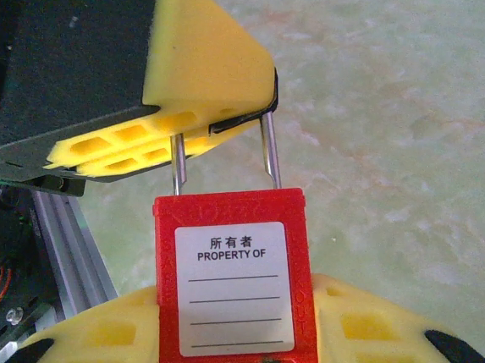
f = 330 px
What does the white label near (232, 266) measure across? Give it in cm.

Approximately 2.6 cm

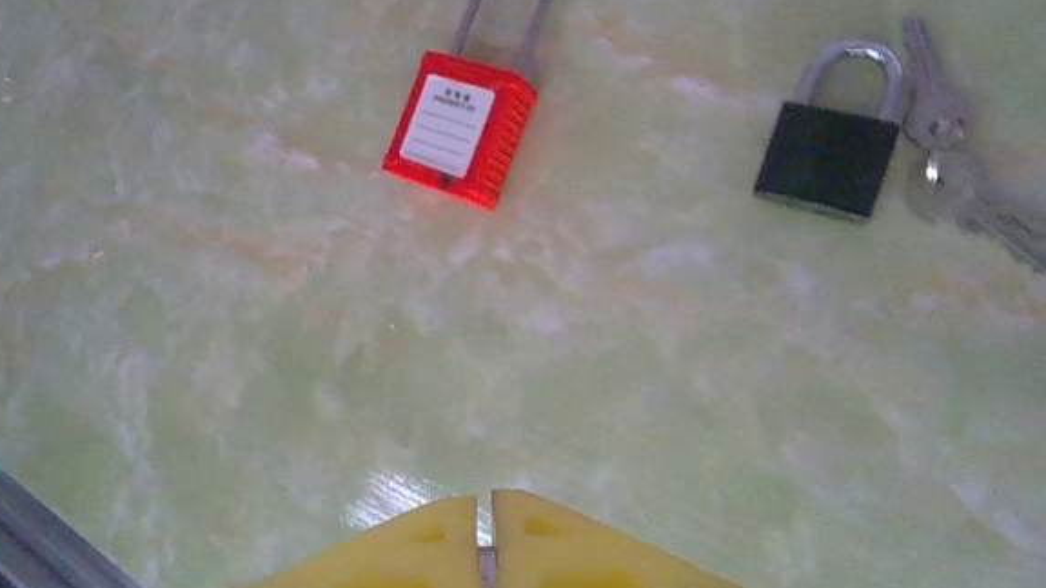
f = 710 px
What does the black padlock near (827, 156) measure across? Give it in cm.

Approximately 3.1 cm

